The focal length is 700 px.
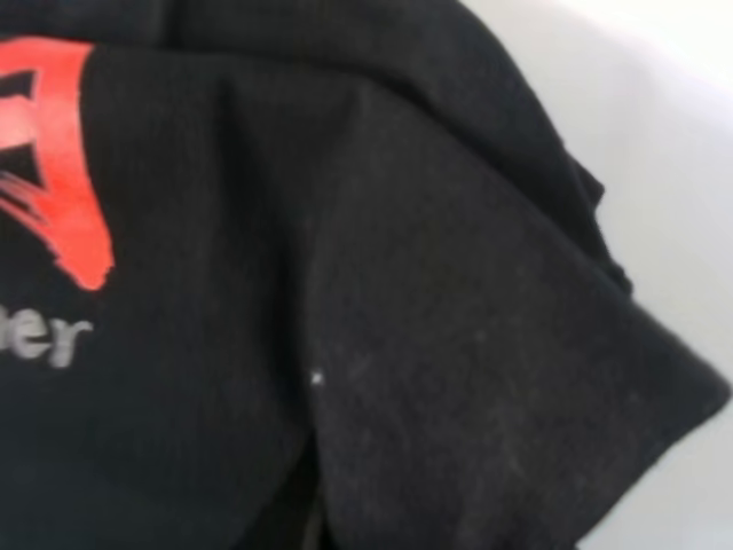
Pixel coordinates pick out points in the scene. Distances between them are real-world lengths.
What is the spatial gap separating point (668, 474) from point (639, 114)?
83mm

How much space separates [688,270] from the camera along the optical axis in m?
0.152

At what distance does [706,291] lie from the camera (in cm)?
15.2

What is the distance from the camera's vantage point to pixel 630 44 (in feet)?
0.460

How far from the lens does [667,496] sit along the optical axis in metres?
0.166

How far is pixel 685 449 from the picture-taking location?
0.162 metres

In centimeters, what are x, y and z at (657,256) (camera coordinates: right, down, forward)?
(6.2, -0.5, 15.1)

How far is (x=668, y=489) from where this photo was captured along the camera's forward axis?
0.543 ft

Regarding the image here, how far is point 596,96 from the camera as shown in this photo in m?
0.144

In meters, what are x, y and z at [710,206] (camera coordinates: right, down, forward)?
(0.072, -0.015, 0.148)

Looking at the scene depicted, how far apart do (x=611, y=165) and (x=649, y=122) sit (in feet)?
0.037

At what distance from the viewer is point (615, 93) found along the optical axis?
0.470 feet

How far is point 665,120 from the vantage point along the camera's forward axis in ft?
0.471

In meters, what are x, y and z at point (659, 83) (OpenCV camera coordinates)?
(0.058, -0.039, 0.142)

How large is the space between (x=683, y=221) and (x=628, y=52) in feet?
0.122
